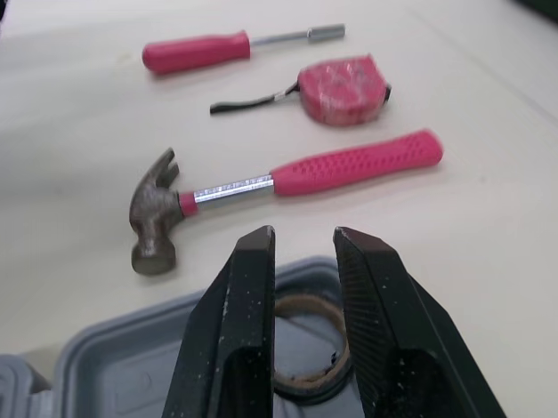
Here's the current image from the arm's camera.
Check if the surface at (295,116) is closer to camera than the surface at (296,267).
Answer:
no
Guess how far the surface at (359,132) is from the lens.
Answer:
Around 22.3 centimetres.
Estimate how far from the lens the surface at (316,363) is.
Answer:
Its depth is about 13.2 centimetres.
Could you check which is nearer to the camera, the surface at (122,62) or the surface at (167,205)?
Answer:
The surface at (167,205) is nearer the lens.
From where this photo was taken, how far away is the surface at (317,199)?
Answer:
Maybe 19.2 centimetres.
